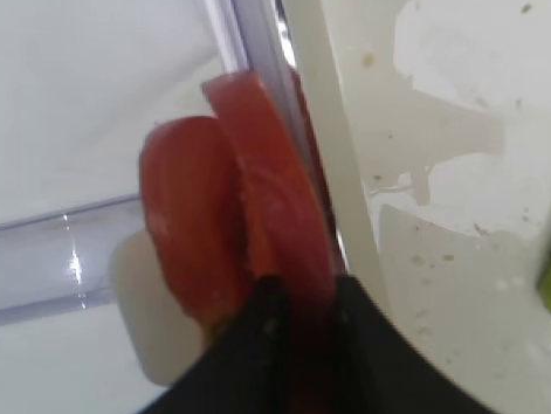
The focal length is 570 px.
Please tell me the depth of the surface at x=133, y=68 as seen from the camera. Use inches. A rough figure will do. approximately 7 in
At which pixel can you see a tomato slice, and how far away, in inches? x=280, y=271, 4 in
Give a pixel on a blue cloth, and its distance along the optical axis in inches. I'd need a view that shows the blue cloth, and this one doesn't.
